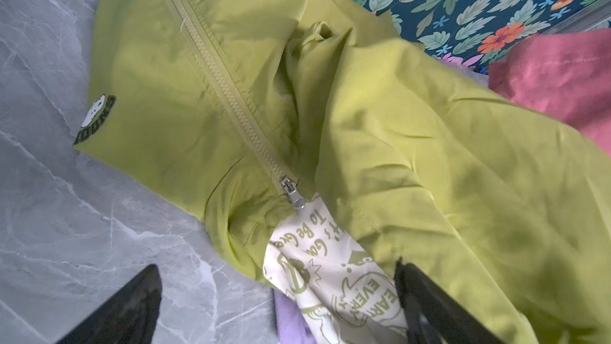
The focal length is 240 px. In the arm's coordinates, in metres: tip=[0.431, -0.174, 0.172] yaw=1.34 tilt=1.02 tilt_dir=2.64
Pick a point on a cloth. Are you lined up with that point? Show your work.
Cloth: pixel (316, 264)
Spot straight below the gripper: (214, 280)
Error right in the image ≈ 0.072 m
Error up in the image ≈ 0.010 m
Image right, in the arm's axes = (cos(yaw), sin(yaw)) = (cos(1.34), sin(1.34)) = (0.229, 0.973)
Image up, in the arm's axes = (-sin(yaw), cos(yaw)) = (-0.973, 0.229)
Move = error right × image right + error up × image up = 0.072 × (0.229, 0.973) + 0.010 × (-0.973, 0.229) = (0.007, 0.072) m
New position = tip + move = (0.431, -0.174) + (0.007, 0.072) = (0.438, -0.102) m
Length of the move = √(0.007² + 0.072²) = 0.072 m
Lined up (within 0.02 m)? 0.072 ≥ 0.02, so no
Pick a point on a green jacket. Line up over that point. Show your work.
Green jacket: pixel (259, 85)
Spot straight below the gripper: (214, 280)
Error right in the image ≈ 0.004 m
Error up in the image ≈ 0.139 m
Image right, in the arm's axes = (cos(yaw), sin(yaw)) = (cos(1.34), sin(1.34)) = (0.229, 0.973)
Image up, in the arm's axes = (-sin(yaw), cos(yaw)) = (-0.973, 0.229)
Move = error right × image right + error up × image up = 0.004 × (0.229, 0.973) + 0.139 × (-0.973, 0.229) = (-0.134, 0.036) m
New position = tip + move = (0.431, -0.174) + (-0.134, 0.036) = (0.297, -0.138) m
Length of the move = √((-0.134)² + 0.036²) = 0.139 m
Already lined up (within 0.02 m)? 0.139 ≥ 0.02, so no
